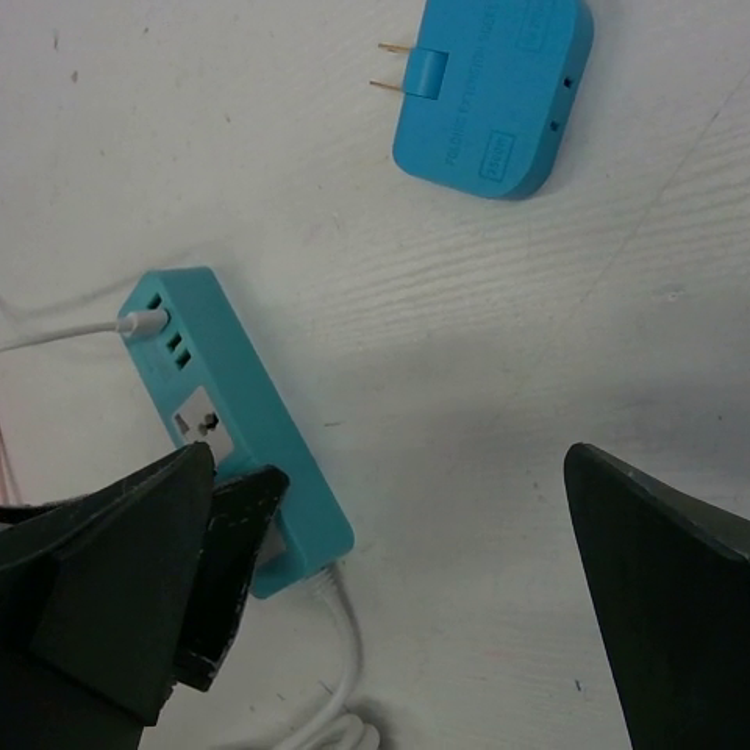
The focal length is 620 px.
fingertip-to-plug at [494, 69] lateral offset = 3.2 centimetres to the right
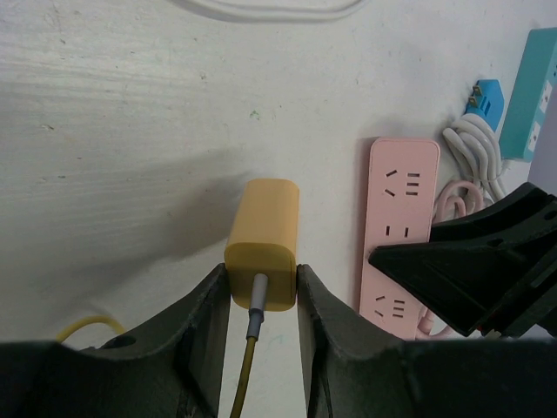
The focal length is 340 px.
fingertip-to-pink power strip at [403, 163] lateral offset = 9.1 centimetres to the right
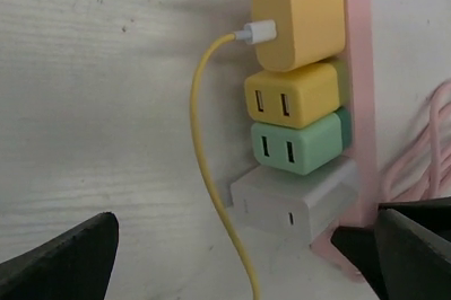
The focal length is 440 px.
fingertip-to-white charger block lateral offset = 1.2 centimetres to the right
